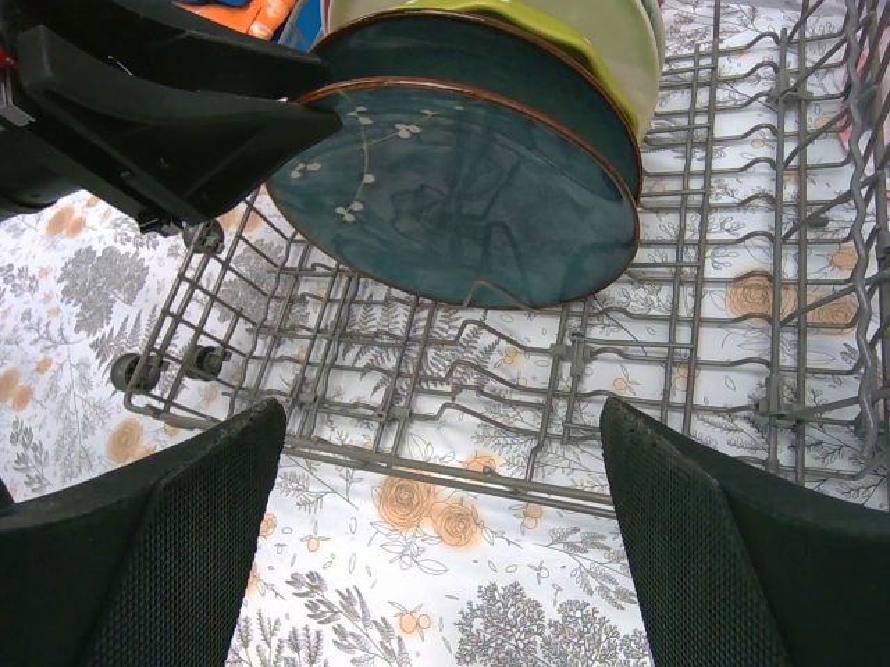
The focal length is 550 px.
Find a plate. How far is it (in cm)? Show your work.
Pixel: (406, 42)
Opposite edges: (350, 23), (633, 136)
Apparent size = √((633 − 350)² + (136 − 23)²) = 305 px
Actual size ≈ 14.6 cm
Depth = focal length × actual size ÷ apparent size = 550 × 14.6 ÷ 305 = 26.3 cm
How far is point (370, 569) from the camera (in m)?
0.364
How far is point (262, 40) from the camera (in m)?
0.244
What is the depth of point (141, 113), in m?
0.192
